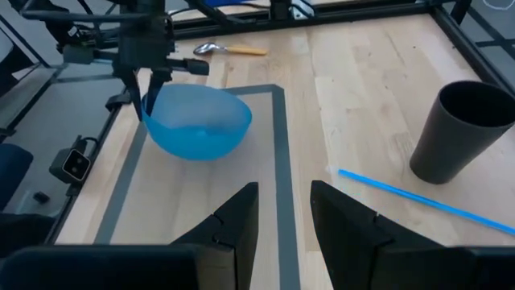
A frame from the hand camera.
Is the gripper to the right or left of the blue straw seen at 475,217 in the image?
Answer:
left
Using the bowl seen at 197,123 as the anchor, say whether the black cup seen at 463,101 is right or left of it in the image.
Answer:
right
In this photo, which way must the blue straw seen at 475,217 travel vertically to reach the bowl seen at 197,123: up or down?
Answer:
up
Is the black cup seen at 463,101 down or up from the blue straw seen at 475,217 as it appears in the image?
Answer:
up
